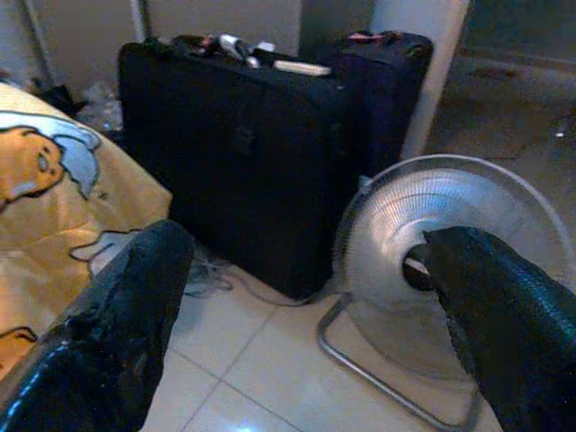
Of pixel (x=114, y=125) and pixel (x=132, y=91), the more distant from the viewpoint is pixel (x=114, y=125).
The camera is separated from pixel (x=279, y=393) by 812 mm.
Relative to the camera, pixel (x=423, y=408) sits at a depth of 792 mm.
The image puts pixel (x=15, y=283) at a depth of 580 mm.
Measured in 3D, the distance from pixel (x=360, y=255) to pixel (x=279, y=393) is 359 mm.
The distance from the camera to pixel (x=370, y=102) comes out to 879 mm.
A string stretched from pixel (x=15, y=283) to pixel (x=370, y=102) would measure 798 mm.
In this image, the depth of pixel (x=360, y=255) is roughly 806 mm.
